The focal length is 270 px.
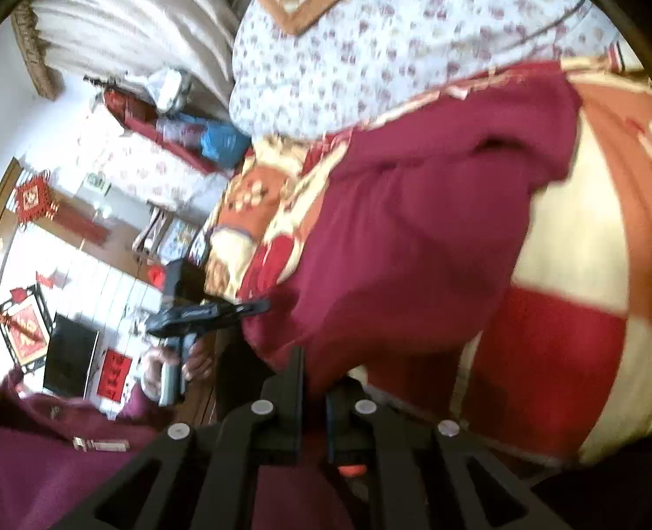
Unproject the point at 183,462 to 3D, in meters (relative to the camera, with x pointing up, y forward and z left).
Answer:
(-0.054, 0.051, 0.038)

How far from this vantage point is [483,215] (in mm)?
193

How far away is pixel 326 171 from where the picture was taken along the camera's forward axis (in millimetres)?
576

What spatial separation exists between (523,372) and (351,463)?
162 mm

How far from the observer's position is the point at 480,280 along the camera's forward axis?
16.6 cm

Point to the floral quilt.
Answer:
[384,51]

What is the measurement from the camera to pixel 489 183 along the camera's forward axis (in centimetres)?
19.5

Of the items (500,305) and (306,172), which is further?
(306,172)

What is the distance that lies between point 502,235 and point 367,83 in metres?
0.538

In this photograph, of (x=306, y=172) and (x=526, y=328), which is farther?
(x=306, y=172)

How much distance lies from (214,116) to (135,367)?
207.5 centimetres

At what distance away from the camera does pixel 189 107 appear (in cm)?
124.5

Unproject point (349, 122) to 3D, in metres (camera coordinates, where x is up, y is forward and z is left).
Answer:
(0.383, 0.649, -0.068)

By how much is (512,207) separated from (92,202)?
2.516m

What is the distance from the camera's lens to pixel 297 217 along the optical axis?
0.544 m

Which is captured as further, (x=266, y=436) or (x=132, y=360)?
(x=132, y=360)

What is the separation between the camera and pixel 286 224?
0.563 m

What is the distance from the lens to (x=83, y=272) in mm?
1467
